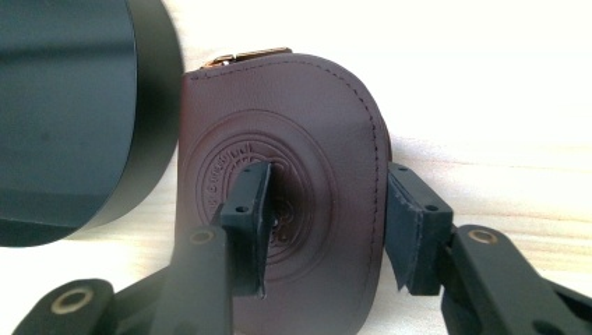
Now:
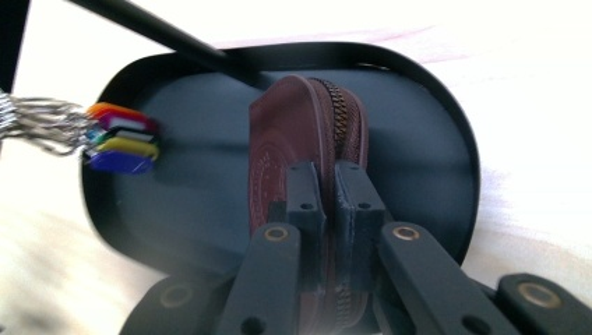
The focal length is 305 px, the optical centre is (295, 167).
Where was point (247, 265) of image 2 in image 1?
on the gripper
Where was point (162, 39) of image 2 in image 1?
out of view
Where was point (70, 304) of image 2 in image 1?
out of view
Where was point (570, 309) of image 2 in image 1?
on the gripper
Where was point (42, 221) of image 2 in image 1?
out of view
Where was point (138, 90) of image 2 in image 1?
out of view
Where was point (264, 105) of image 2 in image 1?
moved
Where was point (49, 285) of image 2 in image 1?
out of view
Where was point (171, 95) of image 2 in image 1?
out of view
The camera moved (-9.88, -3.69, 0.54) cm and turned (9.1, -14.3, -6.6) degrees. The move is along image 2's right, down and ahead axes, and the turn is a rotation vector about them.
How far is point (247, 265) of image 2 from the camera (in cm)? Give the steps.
In image 1: it moves with the camera, so can't triangulate
Depth by eye ≈ 6.1 cm
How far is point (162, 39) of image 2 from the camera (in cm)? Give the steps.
In image 1: out of view, so can't triangulate
Depth by eye ≈ 15.3 cm
